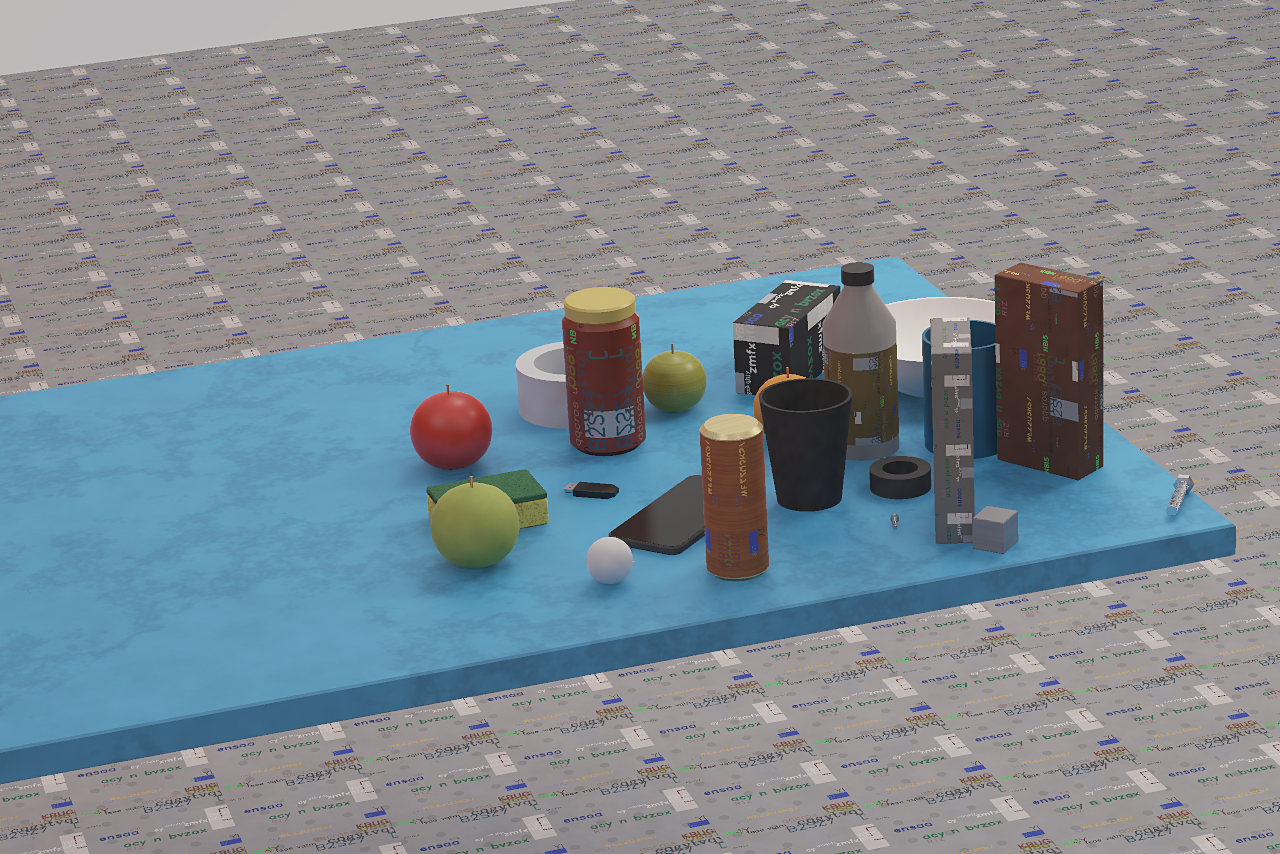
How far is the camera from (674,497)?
9.706 feet

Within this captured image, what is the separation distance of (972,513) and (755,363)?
1.350ft

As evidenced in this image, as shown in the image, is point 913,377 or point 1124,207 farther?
point 1124,207

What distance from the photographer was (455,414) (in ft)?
9.948

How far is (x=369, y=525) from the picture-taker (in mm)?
2958

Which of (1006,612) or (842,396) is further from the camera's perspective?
(1006,612)

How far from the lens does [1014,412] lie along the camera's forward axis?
9.806 feet

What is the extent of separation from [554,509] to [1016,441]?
16.55 inches

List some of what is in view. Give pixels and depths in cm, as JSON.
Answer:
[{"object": "plug", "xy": [592, 490], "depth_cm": 298.6}, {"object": "box", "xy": [952, 429], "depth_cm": 281.3}]

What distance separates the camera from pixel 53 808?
4003mm

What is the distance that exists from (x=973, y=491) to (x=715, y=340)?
57.6 centimetres

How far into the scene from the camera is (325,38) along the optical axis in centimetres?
729.2

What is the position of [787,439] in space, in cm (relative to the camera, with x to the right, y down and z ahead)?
(12.9, 1.1, 290.4)

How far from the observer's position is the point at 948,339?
9.247ft

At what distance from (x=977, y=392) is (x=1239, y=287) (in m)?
2.582

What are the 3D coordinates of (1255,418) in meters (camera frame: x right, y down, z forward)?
(0.915, -0.013, 4.949)

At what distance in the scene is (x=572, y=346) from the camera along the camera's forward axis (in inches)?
119.89

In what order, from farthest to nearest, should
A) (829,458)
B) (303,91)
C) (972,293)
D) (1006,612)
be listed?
(303,91)
(972,293)
(1006,612)
(829,458)
